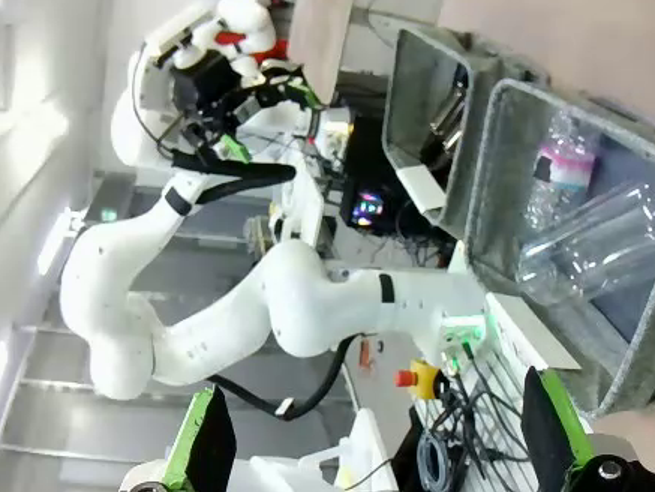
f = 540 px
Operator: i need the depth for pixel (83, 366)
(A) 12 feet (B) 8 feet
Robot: A
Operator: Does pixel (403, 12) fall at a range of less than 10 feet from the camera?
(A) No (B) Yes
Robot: B
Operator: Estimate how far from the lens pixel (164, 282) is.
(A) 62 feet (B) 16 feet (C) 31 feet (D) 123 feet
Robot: B
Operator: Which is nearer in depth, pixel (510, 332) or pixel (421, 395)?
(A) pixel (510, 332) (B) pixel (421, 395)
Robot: A
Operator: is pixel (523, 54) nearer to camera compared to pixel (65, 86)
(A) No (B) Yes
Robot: B
